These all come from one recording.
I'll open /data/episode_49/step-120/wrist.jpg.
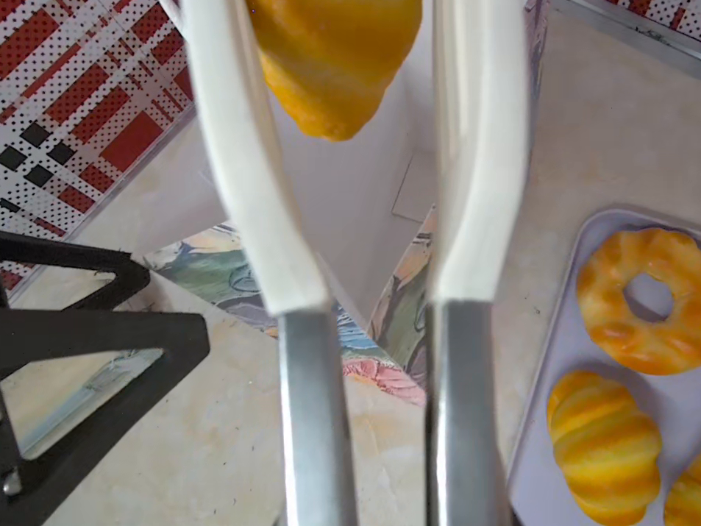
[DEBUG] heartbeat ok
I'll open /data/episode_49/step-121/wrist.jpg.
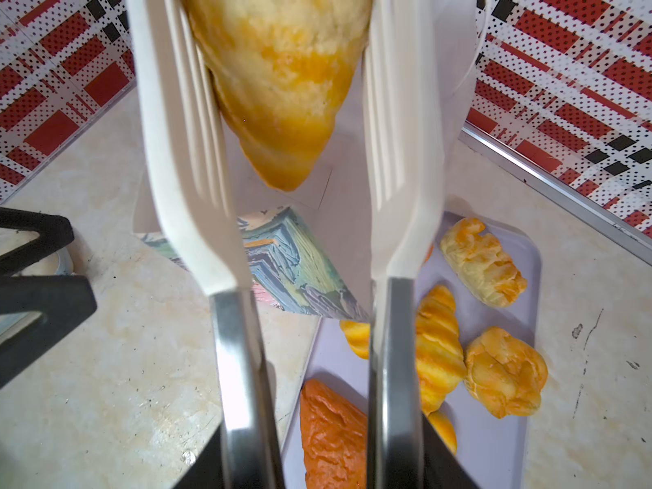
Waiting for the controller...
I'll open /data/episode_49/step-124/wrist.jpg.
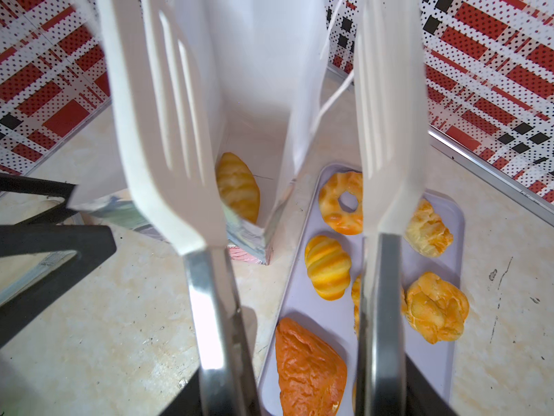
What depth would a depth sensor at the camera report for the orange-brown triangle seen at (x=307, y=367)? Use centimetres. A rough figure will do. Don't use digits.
thirty centimetres
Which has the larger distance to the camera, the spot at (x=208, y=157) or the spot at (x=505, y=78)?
the spot at (x=505, y=78)
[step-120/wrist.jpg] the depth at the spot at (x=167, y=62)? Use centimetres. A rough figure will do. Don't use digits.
fifty-seven centimetres
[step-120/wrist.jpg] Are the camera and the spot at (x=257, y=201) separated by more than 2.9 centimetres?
yes
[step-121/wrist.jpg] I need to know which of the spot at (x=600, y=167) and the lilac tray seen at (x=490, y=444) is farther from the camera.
the spot at (x=600, y=167)
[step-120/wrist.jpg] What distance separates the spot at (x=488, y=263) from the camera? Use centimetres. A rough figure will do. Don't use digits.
six centimetres
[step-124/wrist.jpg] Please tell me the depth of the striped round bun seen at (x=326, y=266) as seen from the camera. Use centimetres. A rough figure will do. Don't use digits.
thirty-three centimetres
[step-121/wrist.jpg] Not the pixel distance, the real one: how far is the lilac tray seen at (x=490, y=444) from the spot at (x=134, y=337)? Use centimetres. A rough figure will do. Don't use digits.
forty-five centimetres
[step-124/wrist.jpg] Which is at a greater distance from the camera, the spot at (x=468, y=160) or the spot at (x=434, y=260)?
the spot at (x=468, y=160)
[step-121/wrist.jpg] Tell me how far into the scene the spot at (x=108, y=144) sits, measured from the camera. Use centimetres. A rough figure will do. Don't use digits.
forty centimetres
